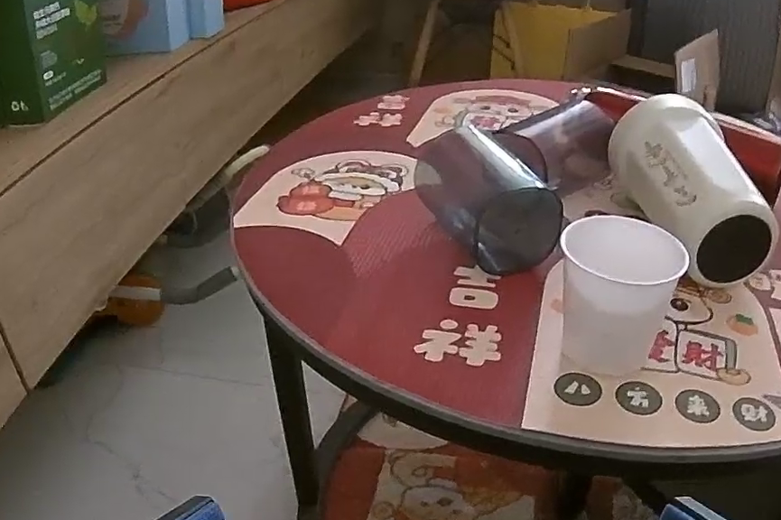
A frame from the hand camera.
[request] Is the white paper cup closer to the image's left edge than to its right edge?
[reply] no
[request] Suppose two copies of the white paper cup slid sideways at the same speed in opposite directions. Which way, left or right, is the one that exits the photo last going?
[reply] left
